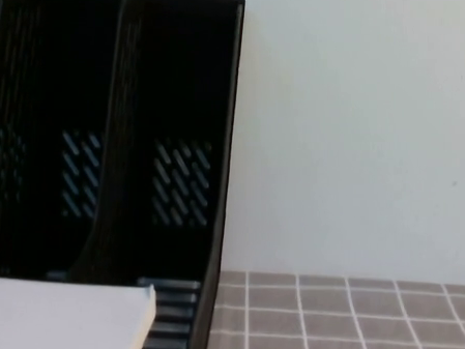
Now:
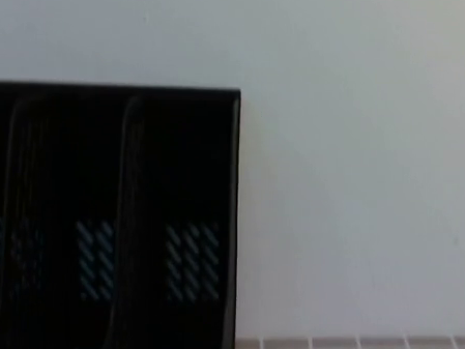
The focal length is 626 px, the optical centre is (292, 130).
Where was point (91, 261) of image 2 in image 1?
[76, 175]
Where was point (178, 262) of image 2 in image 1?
[166, 183]
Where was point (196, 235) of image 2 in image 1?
[187, 155]
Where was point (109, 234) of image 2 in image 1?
[96, 147]
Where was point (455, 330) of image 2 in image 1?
[446, 279]
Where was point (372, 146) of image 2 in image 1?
[378, 78]
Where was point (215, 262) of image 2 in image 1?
[206, 186]
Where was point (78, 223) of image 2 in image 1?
[63, 132]
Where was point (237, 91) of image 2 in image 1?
[241, 0]
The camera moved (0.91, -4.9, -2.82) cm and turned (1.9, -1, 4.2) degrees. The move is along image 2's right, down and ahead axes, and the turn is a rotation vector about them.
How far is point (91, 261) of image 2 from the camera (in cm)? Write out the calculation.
Same point in image 1: (76, 175)
Lens distortion: small
Corrected for the turn = (76, 175) rotated by (-1.9, 1, -4.2) degrees = (92, 211)
Disparity in y = 211 - 261 = -50 px
Pixels from centre = 211 - 130 = 81 px
Depth = (focal length × move down - pixels from centre × move ahead) / disparity = (626 × (-4.9) - 81 × (-2.82)) / (-50) = (-3067.4 - (-228.42)) / (-50) = -2838.98 / (-50) = 56.8 cm
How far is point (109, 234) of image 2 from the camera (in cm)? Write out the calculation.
Same point in image 1: (96, 147)
Lens distortion: small
Corrected for the turn = (96, 147) rotated by (-1.9, 1, -4.2) degrees = (110, 182)
Disparity in y = 182 - 234 = -52 px
Pixels from centre = 182 - 130 = 52 px
Depth = (focal length × move down - pixels from centre × move ahead) / disparity = (626 × (-4.9) - 52 × (-2.82)) / (-52) = (-3067.4 - (-146.64)) / (-52) = -2920.76 / (-52) = 56.2 cm
